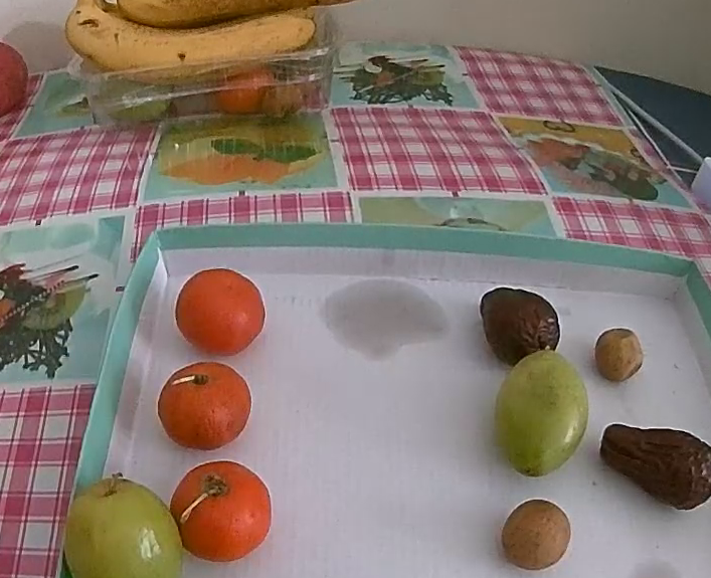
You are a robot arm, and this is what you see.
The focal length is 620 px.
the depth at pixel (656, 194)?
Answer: 15.2 in
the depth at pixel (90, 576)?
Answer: 6.4 in
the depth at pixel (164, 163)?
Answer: 14.7 in
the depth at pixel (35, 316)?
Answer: 11.4 in
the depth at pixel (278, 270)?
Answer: 12.2 in
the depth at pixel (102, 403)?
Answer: 8.8 in
